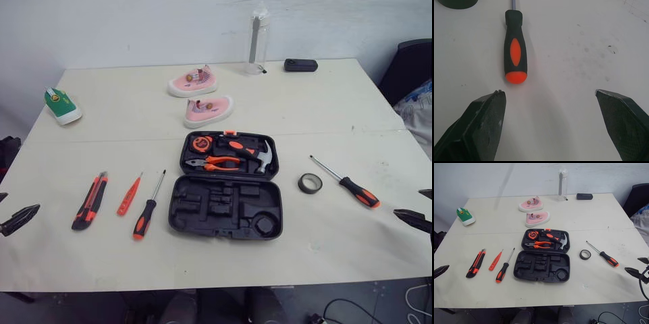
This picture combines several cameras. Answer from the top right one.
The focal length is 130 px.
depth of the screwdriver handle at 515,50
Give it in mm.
About 136 mm
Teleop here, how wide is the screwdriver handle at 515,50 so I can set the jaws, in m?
About 0.022 m
